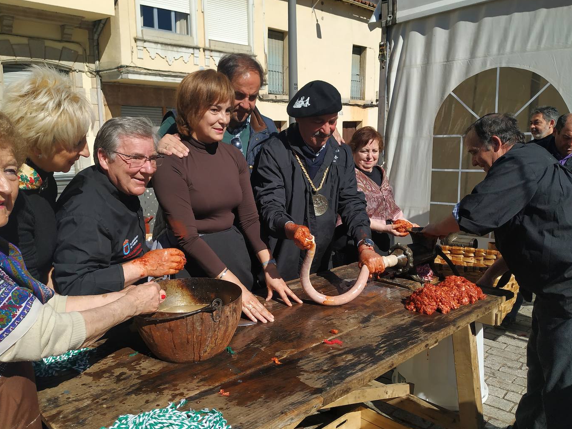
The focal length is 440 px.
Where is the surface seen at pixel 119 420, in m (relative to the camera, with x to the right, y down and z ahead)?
(-0.49, 0.60, 1.27)

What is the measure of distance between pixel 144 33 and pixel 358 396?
40.9ft

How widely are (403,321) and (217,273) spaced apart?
0.95 m

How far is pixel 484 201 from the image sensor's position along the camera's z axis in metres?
2.18

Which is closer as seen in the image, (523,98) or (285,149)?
(285,149)

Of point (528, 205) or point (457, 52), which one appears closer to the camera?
point (528, 205)

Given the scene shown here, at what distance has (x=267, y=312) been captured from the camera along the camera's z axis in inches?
82.1

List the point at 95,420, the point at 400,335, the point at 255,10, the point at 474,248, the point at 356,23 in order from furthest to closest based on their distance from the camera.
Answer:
the point at 356,23 → the point at 255,10 → the point at 474,248 → the point at 400,335 → the point at 95,420

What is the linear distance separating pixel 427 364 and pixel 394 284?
74cm

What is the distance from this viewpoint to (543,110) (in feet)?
14.7

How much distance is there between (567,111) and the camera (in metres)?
4.36

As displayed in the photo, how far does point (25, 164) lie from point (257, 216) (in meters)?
1.22

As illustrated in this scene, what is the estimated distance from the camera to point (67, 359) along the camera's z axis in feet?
5.45

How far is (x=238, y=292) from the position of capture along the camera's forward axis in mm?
1786

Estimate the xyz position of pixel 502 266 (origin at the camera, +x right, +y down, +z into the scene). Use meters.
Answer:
(1.42, 0.34, 2.86)

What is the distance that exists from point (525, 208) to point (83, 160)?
37.7 ft

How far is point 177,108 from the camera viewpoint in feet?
7.85

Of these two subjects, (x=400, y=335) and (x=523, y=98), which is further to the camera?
(x=523, y=98)

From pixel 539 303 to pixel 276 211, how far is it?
1514 mm

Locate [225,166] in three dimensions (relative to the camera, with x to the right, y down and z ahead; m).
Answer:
(-0.34, -0.27, 2.43)

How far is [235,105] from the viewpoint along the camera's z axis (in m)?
2.81

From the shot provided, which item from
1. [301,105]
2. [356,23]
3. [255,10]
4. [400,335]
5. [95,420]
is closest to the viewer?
[95,420]

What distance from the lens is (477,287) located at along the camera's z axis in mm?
2433
